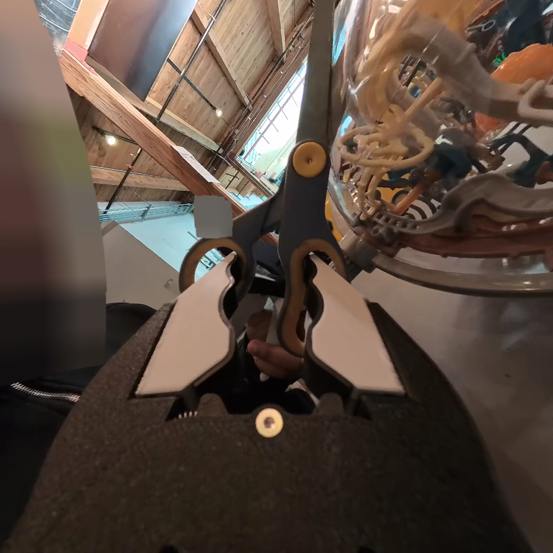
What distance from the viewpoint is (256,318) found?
0.731 ft

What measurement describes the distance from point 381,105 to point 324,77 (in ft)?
0.101

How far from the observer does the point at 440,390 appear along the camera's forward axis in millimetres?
63

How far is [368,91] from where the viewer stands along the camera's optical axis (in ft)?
0.316

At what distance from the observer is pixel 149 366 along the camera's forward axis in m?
0.069

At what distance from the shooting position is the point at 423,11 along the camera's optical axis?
0.259 ft

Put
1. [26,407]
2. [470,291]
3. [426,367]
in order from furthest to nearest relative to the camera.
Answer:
[26,407], [470,291], [426,367]

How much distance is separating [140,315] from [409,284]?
0.368m

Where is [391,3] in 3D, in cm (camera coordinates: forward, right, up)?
(8.6, 4.2, 10.1)

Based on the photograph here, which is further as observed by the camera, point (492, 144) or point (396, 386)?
point (492, 144)

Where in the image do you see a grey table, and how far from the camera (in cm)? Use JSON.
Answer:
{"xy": [449, 344], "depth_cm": 16.6}

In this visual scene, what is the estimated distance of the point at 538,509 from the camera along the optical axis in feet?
0.295

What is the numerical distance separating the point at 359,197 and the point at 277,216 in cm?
5.0

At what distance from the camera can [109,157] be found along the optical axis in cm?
360.2

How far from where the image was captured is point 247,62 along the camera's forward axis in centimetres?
467.5

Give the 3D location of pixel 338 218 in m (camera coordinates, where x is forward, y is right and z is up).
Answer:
(0.169, 0.045, 0.042)

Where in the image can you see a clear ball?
[449,134]

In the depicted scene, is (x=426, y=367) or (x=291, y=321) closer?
(x=426, y=367)

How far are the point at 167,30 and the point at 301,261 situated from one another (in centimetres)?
271.5
